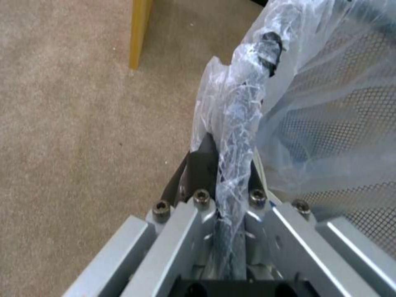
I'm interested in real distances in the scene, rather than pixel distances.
Between the point at column 80, row 133 and the point at column 292, row 180, the distance is 45 cm.
Going straight from the point at column 341, row 142 to the point at column 44, row 232 covers 47 cm.
Along the camera's viewing axis, the point at column 292, row 180 is 24 cm out.
Of the point at column 96, row 154 and the point at column 380, row 59, the camera is farther from the point at column 96, row 154.
A string stretched from the point at column 96, row 154 to the point at column 380, row 59 would measure 48 cm.
